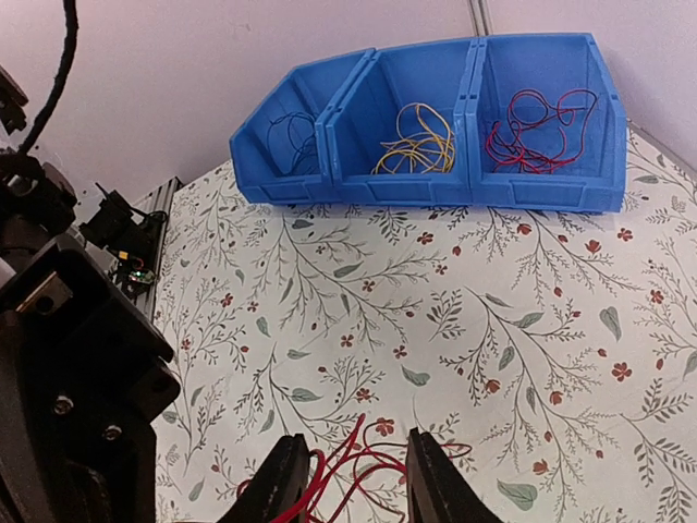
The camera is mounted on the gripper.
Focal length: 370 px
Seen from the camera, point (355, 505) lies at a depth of 249 mm.
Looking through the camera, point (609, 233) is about 306 mm away.
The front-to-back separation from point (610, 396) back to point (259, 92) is 438 mm.
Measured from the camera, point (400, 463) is 260 mm away.
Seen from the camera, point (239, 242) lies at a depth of 503 mm.
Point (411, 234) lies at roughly 400 mm from the camera.
